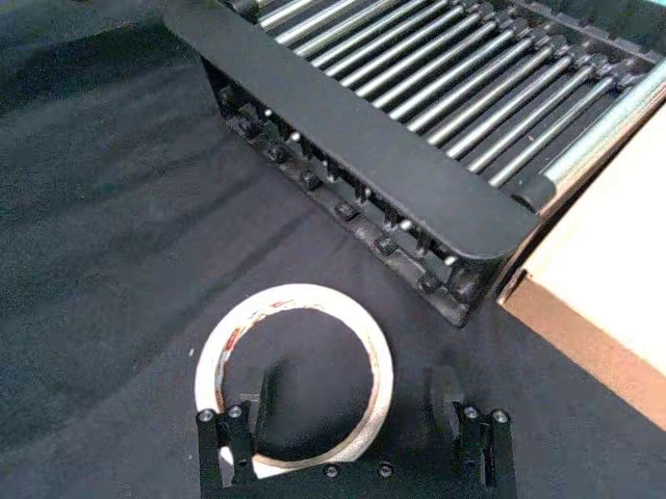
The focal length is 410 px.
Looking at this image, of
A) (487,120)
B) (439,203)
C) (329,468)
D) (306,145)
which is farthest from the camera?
(487,120)

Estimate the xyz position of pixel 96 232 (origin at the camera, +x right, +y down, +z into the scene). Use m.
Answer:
(-0.151, -0.015, 0.257)

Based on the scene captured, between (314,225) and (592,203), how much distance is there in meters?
0.147

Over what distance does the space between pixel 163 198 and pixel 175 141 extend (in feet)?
0.169

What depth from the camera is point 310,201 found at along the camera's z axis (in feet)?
0.848

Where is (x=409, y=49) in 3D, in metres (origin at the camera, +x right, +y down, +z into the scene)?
(0.057, -0.159, 0.314)

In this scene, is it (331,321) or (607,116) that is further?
(331,321)

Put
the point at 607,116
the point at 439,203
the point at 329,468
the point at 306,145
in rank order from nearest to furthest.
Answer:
1. the point at 329,468
2. the point at 439,203
3. the point at 607,116
4. the point at 306,145

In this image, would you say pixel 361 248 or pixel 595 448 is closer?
pixel 595 448

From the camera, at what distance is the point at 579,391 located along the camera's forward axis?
19.1cm

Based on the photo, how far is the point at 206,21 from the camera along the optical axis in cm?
21.0

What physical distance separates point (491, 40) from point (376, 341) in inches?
9.87

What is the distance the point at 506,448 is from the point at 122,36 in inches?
16.92

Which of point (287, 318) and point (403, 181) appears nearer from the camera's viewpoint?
point (403, 181)

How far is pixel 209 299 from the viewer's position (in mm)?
228

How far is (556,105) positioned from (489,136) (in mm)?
53

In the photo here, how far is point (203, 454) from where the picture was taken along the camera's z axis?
0.465ft

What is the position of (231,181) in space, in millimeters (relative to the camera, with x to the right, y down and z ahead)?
(-69, -49, 271)

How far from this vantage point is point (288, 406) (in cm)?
19.7

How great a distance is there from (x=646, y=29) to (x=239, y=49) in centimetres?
26.8

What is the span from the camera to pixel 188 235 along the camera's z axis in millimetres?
251

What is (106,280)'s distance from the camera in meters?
0.239

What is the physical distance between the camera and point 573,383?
0.193m
